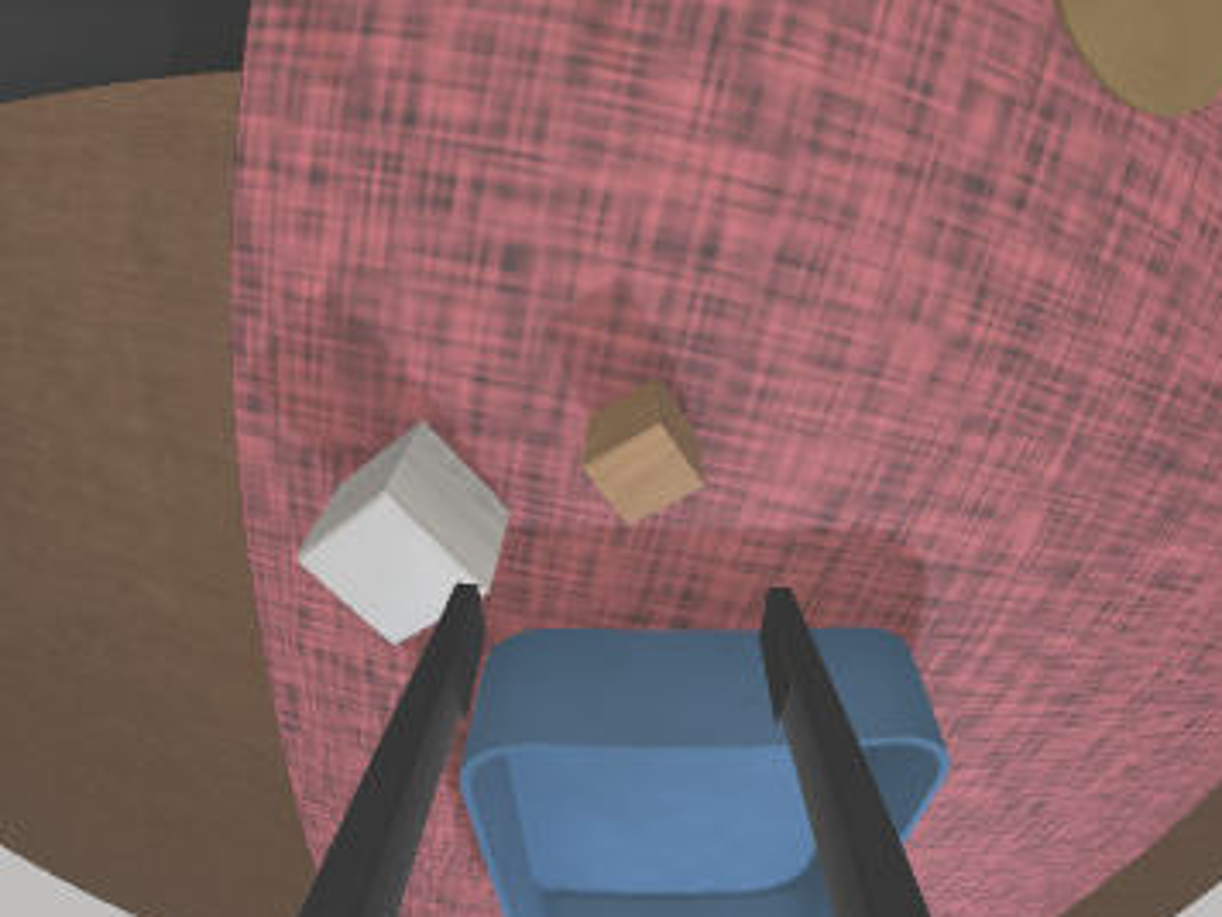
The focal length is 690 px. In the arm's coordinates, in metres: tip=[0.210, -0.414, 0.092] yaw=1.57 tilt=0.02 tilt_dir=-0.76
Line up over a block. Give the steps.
Block: at (643, 451)
Spot straight below the gripper: (627, 460)
Offset right in the picture ≈ 0.004 m
Offset up in the picture ≈ 0.003 m
Picture right, in the arm's axes = (cos(yaw), sin(yaw)) = (cos(1.57), sin(1.57)) = (0.001, 1.000)
Picture up, in the arm's axes = (-sin(yaw), cos(yaw)) = (-1.000, 0.001)
Move = offset right · picture right + offset up · picture up = 0.004 · (0.001, 1.000) + 0.003 · (-1.000, 0.001) = (-0.003, 0.004) m
Target = tip + move = (0.210, -0.414) + (-0.003, 0.004) = (0.207, -0.410) m
Distance to move = √((-0.003)² + 0.004²) = 0.005 m
Lined up before the move (within 0.02 m)? 0.005 < 0.02, so yes
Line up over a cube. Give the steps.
Cube: at (406, 534)
Spot straight below the gripper: (627, 460)
Offset right in the picture ≈ -0.066 m
Offset up in the picture ≈ -0.018 m
Picture right, in the arm's axes = (cos(yaw), sin(yaw)) = (cos(1.57), sin(1.57)) = (0.001, 1.000)
Picture up, in the arm's axes = (-sin(yaw), cos(yaw)) = (-1.000, 0.001)
Move = offset right · picture right + offset up · picture up = -0.066 · (0.001, 1.000) + (-0.018) · (-1.000, 0.001) = (0.018, -0.066) m
Target = tip + move = (0.210, -0.414) + (0.018, -0.066) = (0.228, -0.480) m
Distance to move = √(0.018² + (-0.066)²) = 0.068 m
Lined up before the move (within 0.02 m)? 0.068 ≥ 0.02, so no
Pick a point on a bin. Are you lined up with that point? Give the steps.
Bin: at (674, 822)
Spot straight below the gripper: (627, 460)
Offset right in the picture ≈ 0.030 m
Offset up in the picture ≈ -0.260 m
Picture right, in the arm's axes = (cos(yaw), sin(yaw)) = (cos(1.57), sin(1.57)) = (0.001, 1.000)
Picture up, in the arm's axes = (-sin(yaw), cos(yaw)) = (-1.000, 0.001)
Move = offset right · picture right + offset up · picture up = 0.030 · (0.001, 1.000) + (-0.260) · (-1.000, 0.001) = (0.260, 0.030) m
Target = tip + move = (0.210, -0.414) + (0.260, 0.030) = (0.470, -0.384) m
Distance to move = √(0.260² + 0.030²) = 0.262 m
Lined up (within 0.02 m)? 0.262 ≥ 0.02, so no
